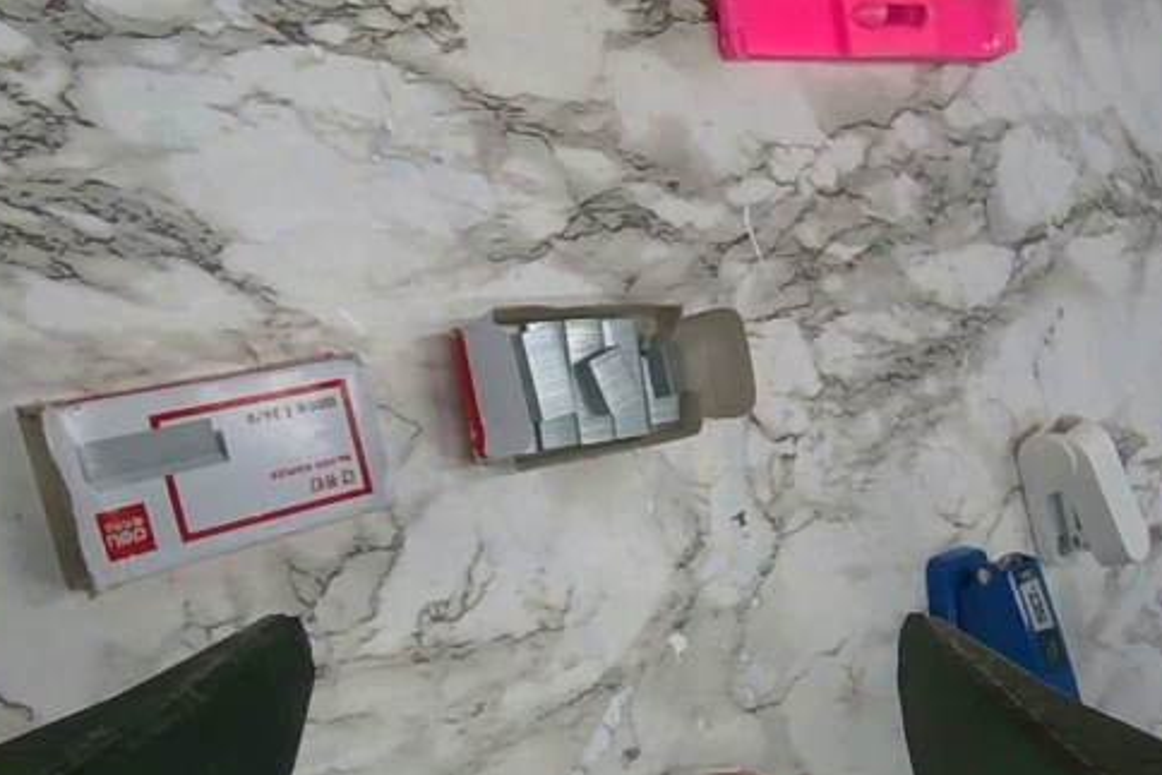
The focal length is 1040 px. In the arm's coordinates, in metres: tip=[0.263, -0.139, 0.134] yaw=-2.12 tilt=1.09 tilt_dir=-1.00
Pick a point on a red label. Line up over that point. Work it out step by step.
Red label: pixel (121, 524)
Spot straight below the gripper: (283, 610)
Offset right in the picture ≈ -0.038 m
Offset up in the picture ≈ 0.019 m
Picture right, in the arm's axes = (cos(yaw), sin(yaw)) = (cos(-2.12), sin(-2.12)) = (-0.522, -0.853)
Picture up, in the arm's axes = (-sin(yaw), cos(yaw)) = (0.853, -0.522)
Move = offset right × picture right + offset up × picture up = -0.038 × (-0.522, -0.853) + 0.019 × (0.853, -0.522) = (0.036, 0.022) m
Target = tip + move = (0.263, -0.139) + (0.036, 0.022) = (0.299, -0.117) m
Distance to move = √(0.036² + 0.022²) = 0.042 m
Lined up already (within 0.02 m)? 0.042 ≥ 0.02, so no
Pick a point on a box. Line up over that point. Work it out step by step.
Box: pixel (193, 469)
Spot straight below the gripper: (283, 610)
Offset right in the picture ≈ -0.025 m
Offset up in the picture ≈ 0.030 m
Picture right, in the arm's axes = (cos(yaw), sin(yaw)) = (cos(-2.12), sin(-2.12)) = (-0.522, -0.853)
Picture up, in the arm's axes = (-sin(yaw), cos(yaw)) = (0.853, -0.522)
Move = offset right × picture right + offset up × picture up = -0.025 × (-0.522, -0.853) + 0.030 × (0.853, -0.522) = (0.039, 0.006) m
Target = tip + move = (0.263, -0.139) + (0.039, 0.006) = (0.302, -0.133) m
Distance to move = √(0.039² + 0.006²) = 0.039 m
Lined up already (within 0.02 m)? 0.039 ≥ 0.02, so no
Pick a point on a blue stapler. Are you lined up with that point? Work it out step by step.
Blue stapler: pixel (990, 596)
Spot straight below the gripper: (283, 610)
Offset right in the picture ≈ 0.261 m
Offset up in the picture ≈ -0.002 m
Picture right, in the arm's axes = (cos(yaw), sin(yaw)) = (cos(-2.12), sin(-2.12)) = (-0.522, -0.853)
Picture up, in the arm's axes = (-sin(yaw), cos(yaw)) = (0.853, -0.522)
Move = offset right × picture right + offset up × picture up = 0.261 × (-0.522, -0.853) + (-0.002) × (0.853, -0.522) = (-0.138, -0.222) m
Target = tip + move = (0.263, -0.139) + (-0.138, -0.222) = (0.125, -0.361) m
Distance to move = √((-0.138)² + (-0.222)²) = 0.261 m
Lined up (within 0.02 m)? 0.261 ≥ 0.02, so no
